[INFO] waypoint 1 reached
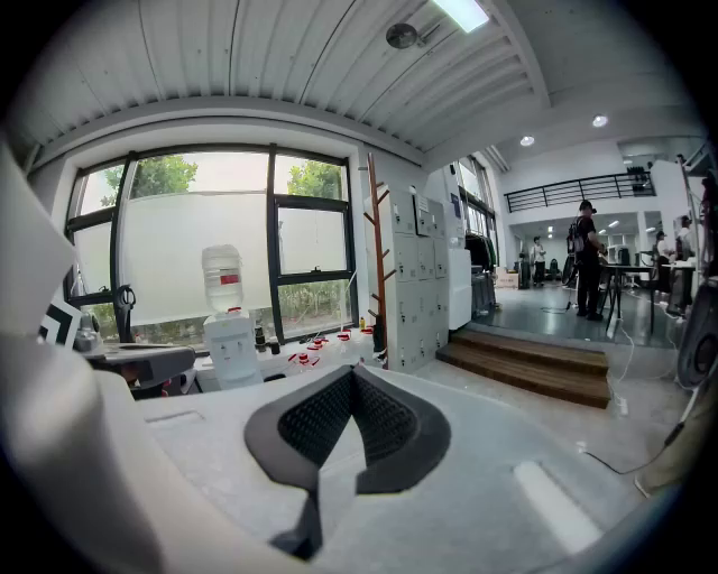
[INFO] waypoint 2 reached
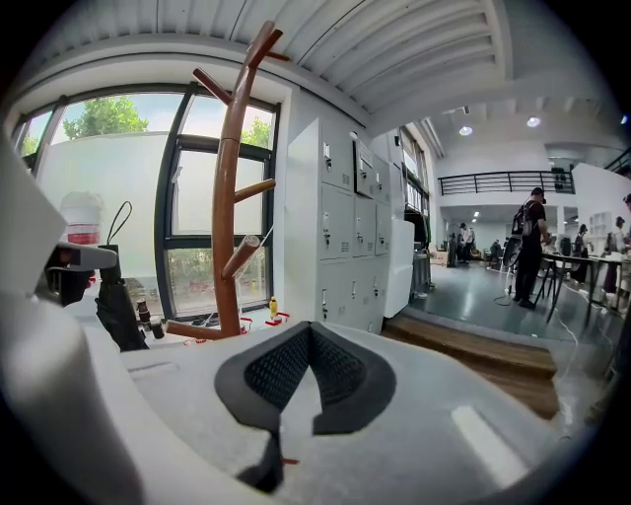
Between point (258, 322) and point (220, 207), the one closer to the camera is point (220, 207).
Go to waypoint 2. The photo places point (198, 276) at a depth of 106 centimeters.
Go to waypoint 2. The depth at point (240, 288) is 132 centimeters.
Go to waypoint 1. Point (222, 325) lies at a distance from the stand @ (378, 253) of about 103 centimeters.
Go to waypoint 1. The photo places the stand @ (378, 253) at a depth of 83 centimeters.
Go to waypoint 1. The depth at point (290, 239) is 167 centimeters.
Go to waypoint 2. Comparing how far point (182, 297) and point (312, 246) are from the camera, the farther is point (182, 297).
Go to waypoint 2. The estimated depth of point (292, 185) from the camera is 102 centimeters.
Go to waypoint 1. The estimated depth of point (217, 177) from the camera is 124 centimeters.
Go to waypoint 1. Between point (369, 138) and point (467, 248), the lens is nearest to point (369, 138).
